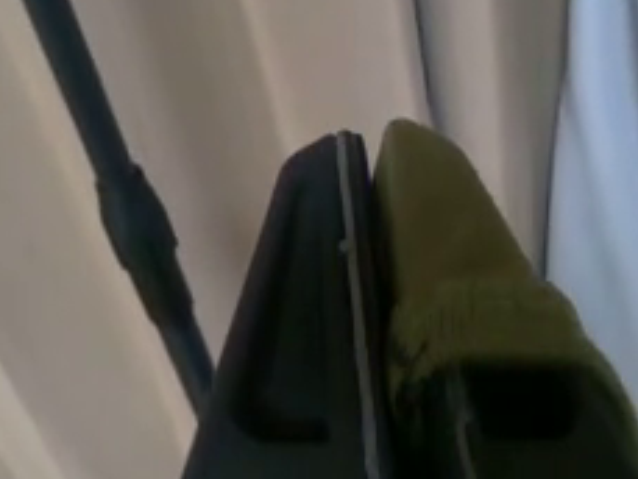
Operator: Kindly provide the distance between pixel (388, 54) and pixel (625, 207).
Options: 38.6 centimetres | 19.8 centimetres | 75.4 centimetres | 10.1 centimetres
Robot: 19.8 centimetres
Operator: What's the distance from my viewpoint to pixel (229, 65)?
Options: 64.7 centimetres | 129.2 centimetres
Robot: 64.7 centimetres
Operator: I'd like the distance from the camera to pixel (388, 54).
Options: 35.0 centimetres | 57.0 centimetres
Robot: 57.0 centimetres
